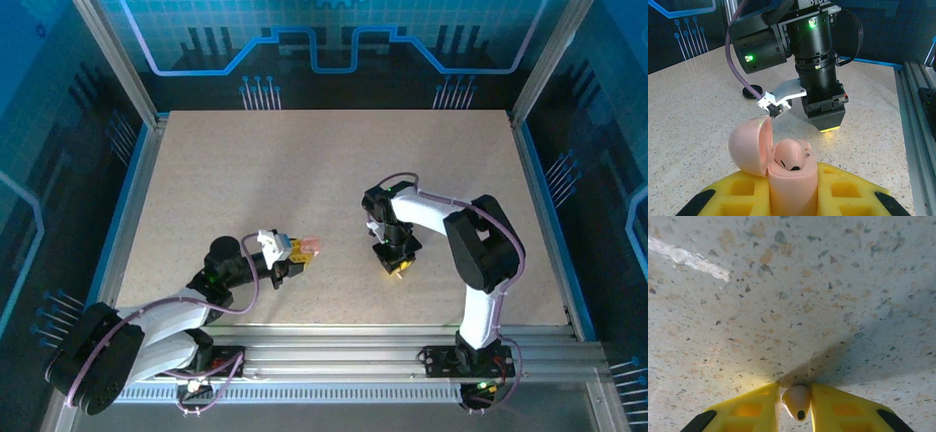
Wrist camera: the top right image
Prompt: what's the gap in depth from the surface at (896, 149) to the surface at (923, 112)
Tell me briefly.
Response: Something like 9.0cm.

Prompt: What is the depth value of the open charging case near (793, 186)? Tell me briefly.
Response: Depth: 6.2cm.

Prompt: camera to the surface at (889, 56) distance pls
Tell me briefly.
Response: Estimated at 64.0cm.

Prompt: Farther one, the surface at (759, 85) or the surface at (873, 23)? Tell me briefly.
Response: the surface at (873, 23)

Prompt: Range to the surface at (898, 22)? Tell me briefly.
Response: That's 57.5cm.

